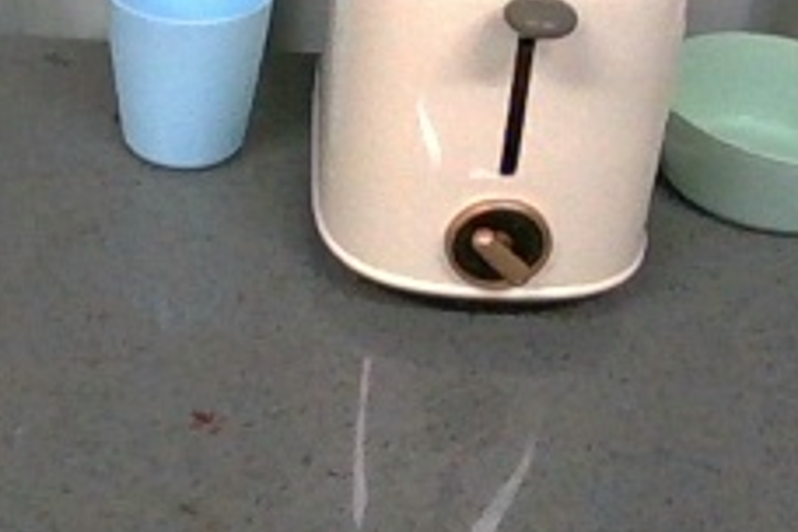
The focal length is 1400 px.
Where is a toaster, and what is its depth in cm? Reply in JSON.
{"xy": [509, 15], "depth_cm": 46.9}
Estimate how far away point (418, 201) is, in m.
0.527
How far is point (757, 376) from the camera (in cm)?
53.0
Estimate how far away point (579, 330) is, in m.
0.552
